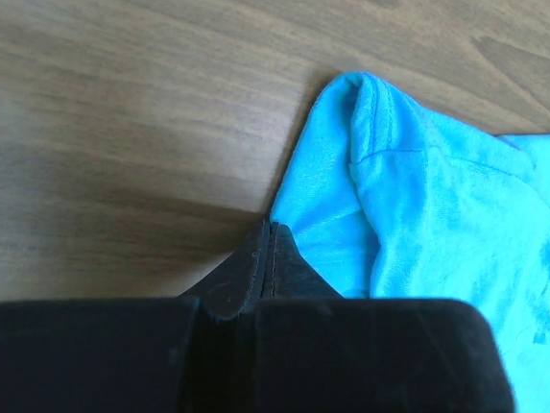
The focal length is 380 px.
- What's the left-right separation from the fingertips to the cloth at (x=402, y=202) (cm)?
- 5.6 cm to the right.
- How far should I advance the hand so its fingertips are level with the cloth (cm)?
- ~1.7 cm.
